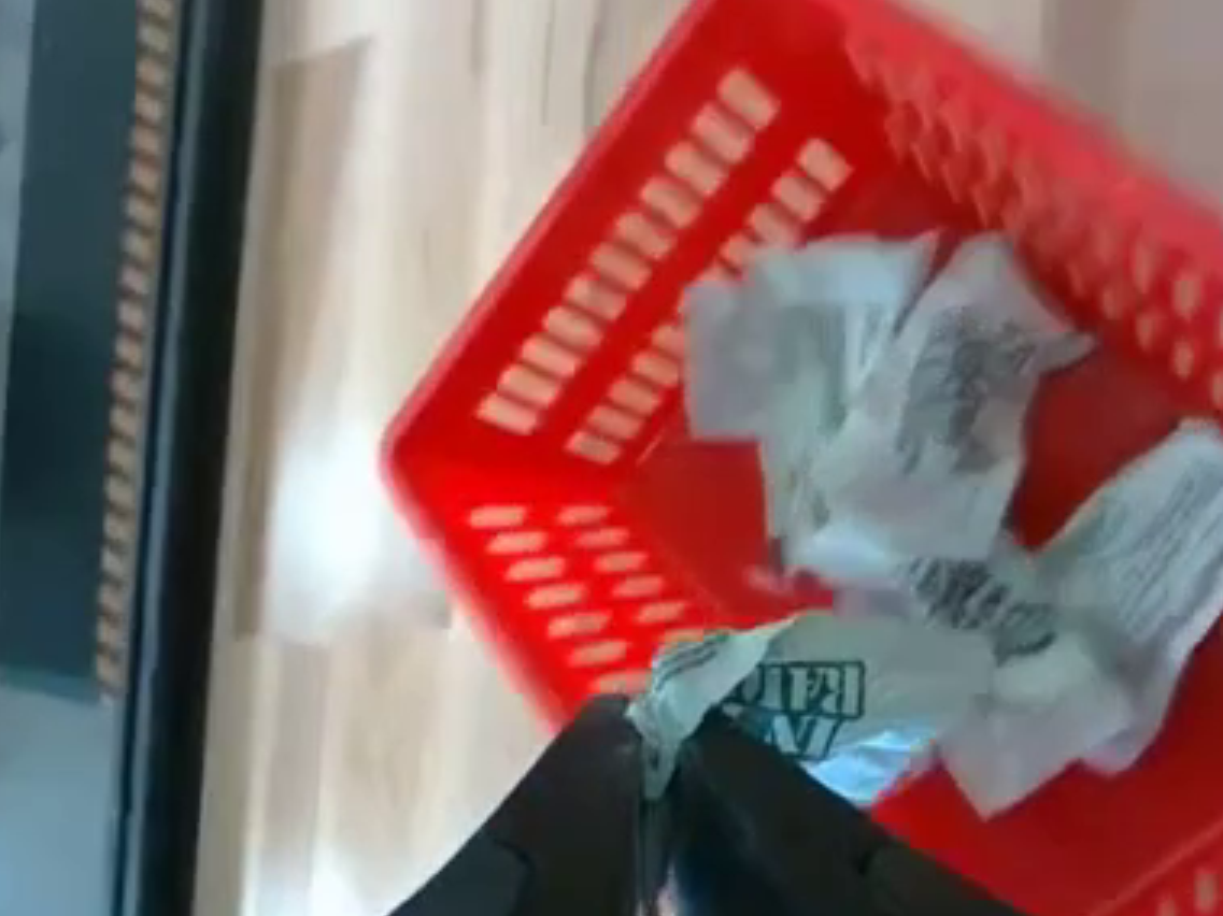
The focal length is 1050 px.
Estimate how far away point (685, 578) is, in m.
0.22
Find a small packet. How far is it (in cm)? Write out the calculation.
Pixel: (918, 469)
Opposite edges: (885, 359), (1022, 439)
Apparent size = sqrt((1022 - 885)^2 + (439 - 359)^2) = 159 px
Real size: about 2.5 cm
Distance from the camera = focal length * real size / apparent size = 1050 * 2.5 / 159 = 16.5 cm
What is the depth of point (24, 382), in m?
2.11
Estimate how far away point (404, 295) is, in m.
0.28
